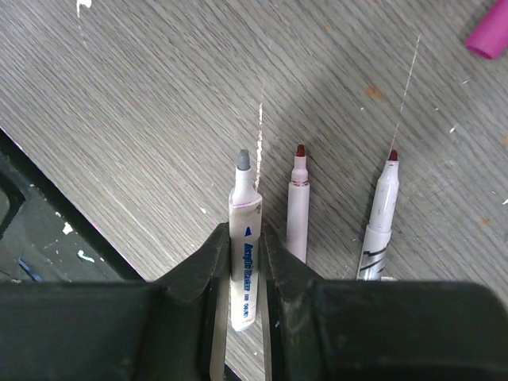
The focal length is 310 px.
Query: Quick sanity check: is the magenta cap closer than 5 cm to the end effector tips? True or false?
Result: False
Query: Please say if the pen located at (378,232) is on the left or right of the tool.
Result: right
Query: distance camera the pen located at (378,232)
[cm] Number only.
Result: 12.7
